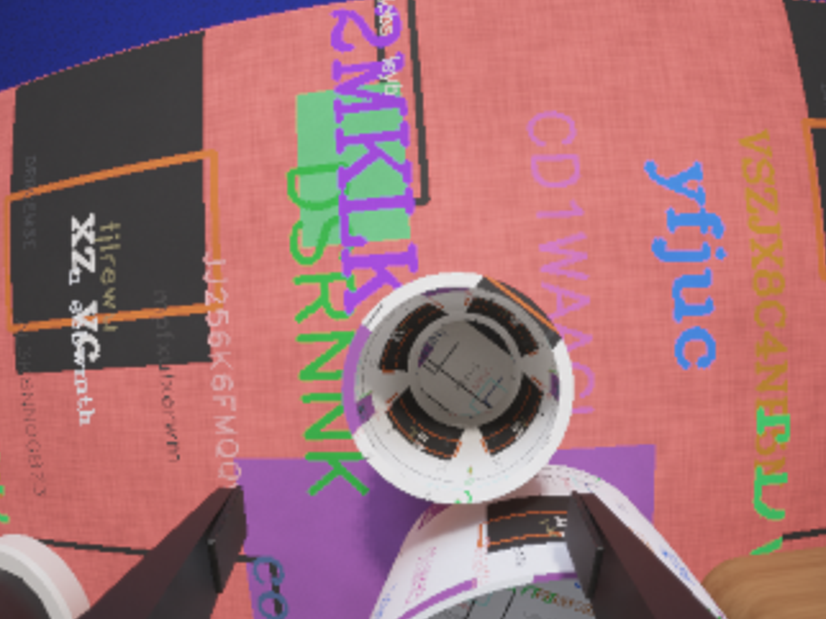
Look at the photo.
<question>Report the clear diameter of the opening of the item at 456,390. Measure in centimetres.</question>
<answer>5.7cm.</answer>
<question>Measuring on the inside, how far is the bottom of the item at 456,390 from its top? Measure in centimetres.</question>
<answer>8.1cm.</answer>
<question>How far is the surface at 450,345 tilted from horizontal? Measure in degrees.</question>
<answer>0°.</answer>
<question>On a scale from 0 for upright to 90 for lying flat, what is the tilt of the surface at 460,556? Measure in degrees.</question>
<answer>0°.</answer>
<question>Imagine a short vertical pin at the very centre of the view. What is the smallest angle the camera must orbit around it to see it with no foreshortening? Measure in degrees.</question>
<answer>83°.</answer>
